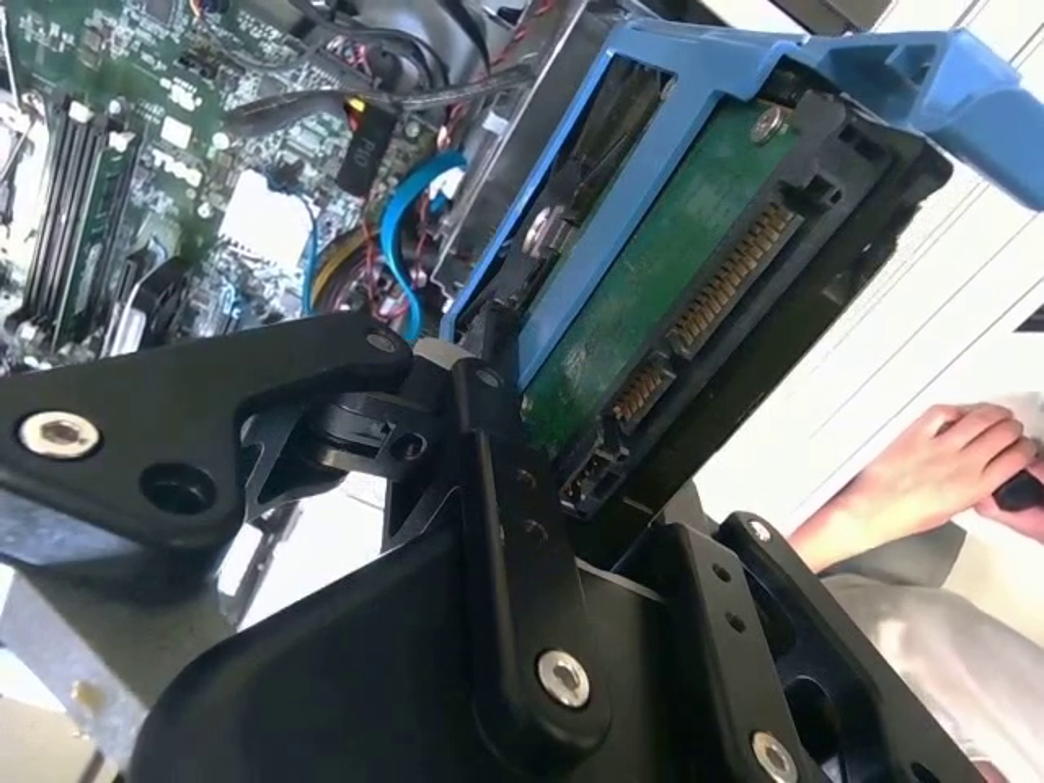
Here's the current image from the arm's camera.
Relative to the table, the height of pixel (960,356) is 0.0 in.
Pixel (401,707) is 12.8 in above the table.
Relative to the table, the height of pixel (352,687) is 12.8 in.
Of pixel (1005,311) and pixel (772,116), pixel (772,116) is higher.
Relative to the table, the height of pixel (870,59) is 10.6 in.
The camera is 14.2 in above the table.
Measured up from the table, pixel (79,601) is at 12.6 in.
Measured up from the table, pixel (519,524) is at 11.9 in.
